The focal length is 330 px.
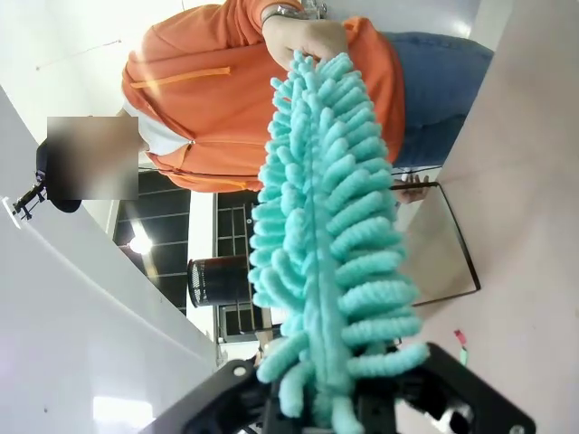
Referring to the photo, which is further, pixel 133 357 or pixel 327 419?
pixel 133 357

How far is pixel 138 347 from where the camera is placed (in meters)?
3.332

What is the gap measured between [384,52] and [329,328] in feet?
2.177

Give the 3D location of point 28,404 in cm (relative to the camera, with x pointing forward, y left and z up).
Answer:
(141.5, 164.2, -114.3)

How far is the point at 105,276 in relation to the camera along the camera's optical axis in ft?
9.251

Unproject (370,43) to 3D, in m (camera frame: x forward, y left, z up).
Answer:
(0.595, -0.179, 0.379)

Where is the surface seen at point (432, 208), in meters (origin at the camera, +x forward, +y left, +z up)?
(0.577, -0.280, 0.035)

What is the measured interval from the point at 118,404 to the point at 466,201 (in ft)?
10.982

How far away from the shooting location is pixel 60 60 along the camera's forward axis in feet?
10.633

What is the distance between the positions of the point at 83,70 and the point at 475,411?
502.2 centimetres

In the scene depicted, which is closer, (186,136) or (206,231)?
(186,136)

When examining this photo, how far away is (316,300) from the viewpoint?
102mm

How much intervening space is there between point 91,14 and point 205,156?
12.704ft

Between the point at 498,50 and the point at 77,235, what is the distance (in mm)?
2917

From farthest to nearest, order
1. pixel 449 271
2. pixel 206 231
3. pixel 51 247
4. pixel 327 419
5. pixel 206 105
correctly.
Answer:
pixel 206 231 > pixel 51 247 > pixel 206 105 > pixel 449 271 > pixel 327 419

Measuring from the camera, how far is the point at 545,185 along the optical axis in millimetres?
284

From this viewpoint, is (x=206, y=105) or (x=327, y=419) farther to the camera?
(x=206, y=105)

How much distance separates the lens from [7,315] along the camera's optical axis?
4.795 feet

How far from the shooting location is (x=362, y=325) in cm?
9.4

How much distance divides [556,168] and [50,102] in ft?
16.521

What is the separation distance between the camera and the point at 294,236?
114 millimetres

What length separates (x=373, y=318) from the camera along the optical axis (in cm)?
10.0

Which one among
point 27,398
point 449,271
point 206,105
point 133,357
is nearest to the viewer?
point 449,271
